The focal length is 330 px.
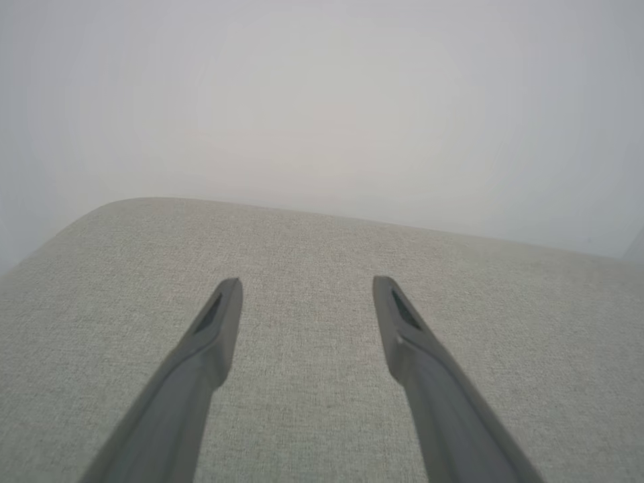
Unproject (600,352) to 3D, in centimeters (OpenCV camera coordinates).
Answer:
(24.5, 9.8, 28.3)

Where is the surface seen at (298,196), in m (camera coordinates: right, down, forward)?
(-0.046, -0.087, 0.643)

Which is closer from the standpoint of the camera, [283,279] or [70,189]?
[283,279]

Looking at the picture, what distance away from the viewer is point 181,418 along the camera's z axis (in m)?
0.065

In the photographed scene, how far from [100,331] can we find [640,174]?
0.900m

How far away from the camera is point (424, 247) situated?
0.414m

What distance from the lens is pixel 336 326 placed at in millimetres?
266

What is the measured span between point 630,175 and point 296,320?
74.3 cm

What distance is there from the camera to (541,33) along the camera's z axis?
0.519 meters

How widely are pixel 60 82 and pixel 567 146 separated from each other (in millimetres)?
900

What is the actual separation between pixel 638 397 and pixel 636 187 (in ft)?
1.935

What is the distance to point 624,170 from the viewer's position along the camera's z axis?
62.8cm

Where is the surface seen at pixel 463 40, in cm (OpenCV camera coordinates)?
(21.9, -31.3, 52.4)

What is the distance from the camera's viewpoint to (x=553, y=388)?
24.3 cm

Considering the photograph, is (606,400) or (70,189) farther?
(70,189)

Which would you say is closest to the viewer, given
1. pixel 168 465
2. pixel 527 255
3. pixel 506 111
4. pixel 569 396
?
pixel 168 465

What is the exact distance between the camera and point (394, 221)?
0.670m

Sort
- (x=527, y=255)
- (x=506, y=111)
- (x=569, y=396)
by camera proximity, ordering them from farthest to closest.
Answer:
(x=506, y=111), (x=527, y=255), (x=569, y=396)

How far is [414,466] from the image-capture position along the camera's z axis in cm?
18.4

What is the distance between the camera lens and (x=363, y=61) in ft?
1.763

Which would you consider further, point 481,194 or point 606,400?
point 481,194

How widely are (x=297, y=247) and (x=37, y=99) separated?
1.849ft

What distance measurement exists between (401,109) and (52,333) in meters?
0.561
